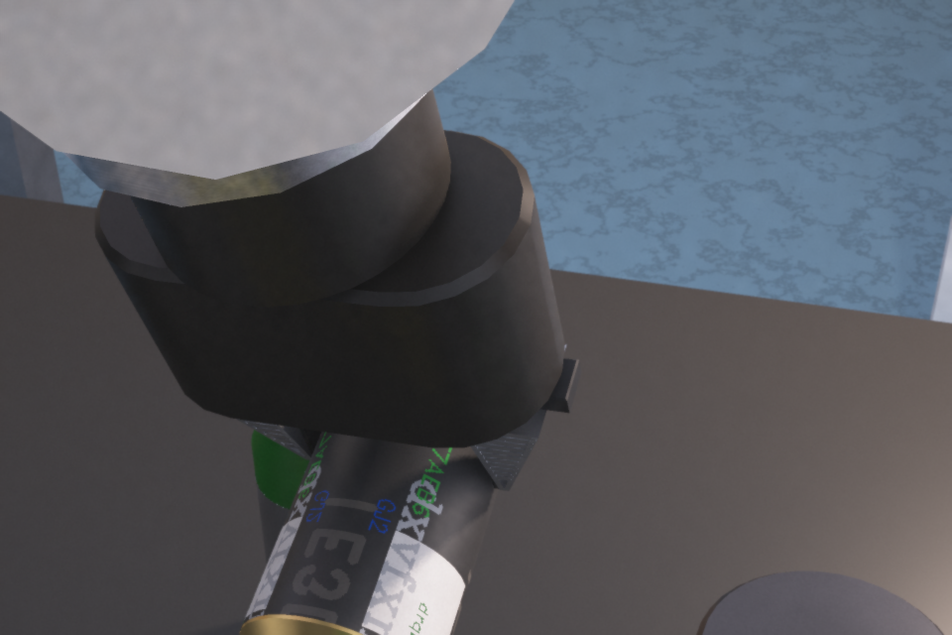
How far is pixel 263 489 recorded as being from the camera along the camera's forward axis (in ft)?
1.65

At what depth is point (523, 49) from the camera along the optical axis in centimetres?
309.7

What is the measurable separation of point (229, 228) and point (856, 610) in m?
0.24

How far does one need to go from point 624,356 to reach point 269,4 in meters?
0.55

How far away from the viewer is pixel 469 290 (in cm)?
28.7

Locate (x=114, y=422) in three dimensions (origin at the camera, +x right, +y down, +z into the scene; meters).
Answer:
(-0.181, 0.052, 0.691)

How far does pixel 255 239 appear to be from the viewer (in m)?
0.27

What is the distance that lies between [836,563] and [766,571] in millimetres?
32

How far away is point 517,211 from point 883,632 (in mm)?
195

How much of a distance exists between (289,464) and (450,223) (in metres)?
0.21

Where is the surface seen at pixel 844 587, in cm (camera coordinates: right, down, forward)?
(11.3, 8.3, 42.1)

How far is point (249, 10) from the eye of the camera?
196 millimetres

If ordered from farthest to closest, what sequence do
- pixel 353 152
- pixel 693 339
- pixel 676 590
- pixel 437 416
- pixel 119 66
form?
pixel 693 339 → pixel 676 590 → pixel 437 416 → pixel 353 152 → pixel 119 66

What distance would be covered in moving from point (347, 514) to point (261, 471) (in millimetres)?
150

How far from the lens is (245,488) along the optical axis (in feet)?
2.12

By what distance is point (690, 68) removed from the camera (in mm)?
2996

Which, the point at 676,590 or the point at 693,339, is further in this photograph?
the point at 693,339

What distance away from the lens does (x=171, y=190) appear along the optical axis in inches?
9.81

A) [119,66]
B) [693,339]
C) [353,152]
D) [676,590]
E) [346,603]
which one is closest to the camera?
[119,66]

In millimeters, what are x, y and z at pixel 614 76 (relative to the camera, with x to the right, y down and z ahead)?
(297, -517, 2965)

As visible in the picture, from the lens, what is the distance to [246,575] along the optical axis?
1.967 ft

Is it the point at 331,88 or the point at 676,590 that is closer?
the point at 331,88
